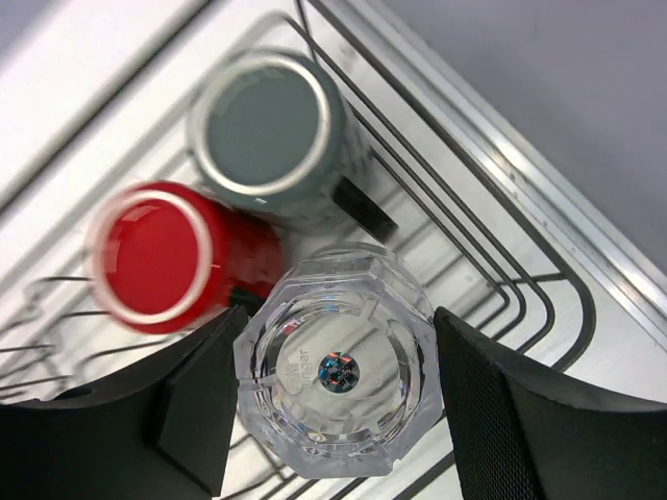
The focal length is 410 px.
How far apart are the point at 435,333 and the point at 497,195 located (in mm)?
190

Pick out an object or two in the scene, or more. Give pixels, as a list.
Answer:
- clear tumbler (339,386)

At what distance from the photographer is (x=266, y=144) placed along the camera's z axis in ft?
0.696

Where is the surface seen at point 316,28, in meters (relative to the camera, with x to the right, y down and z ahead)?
(-0.021, -0.184, 0.329)

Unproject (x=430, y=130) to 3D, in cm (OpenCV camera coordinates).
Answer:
(6.6, -9.3, 30.3)

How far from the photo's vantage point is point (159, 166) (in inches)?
13.70

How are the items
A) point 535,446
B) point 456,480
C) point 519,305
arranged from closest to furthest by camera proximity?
point 535,446 → point 456,480 → point 519,305

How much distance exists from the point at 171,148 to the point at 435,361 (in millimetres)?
309

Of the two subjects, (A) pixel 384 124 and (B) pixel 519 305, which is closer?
(B) pixel 519 305

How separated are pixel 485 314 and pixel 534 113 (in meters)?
0.147

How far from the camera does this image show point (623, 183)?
10.74 inches

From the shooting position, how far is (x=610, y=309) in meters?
0.272

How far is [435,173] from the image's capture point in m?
0.296

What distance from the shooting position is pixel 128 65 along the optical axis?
0.373 m

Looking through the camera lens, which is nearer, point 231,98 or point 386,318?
point 386,318

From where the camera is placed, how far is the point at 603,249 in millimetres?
280

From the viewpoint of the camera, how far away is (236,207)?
236mm

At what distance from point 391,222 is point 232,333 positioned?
138 mm
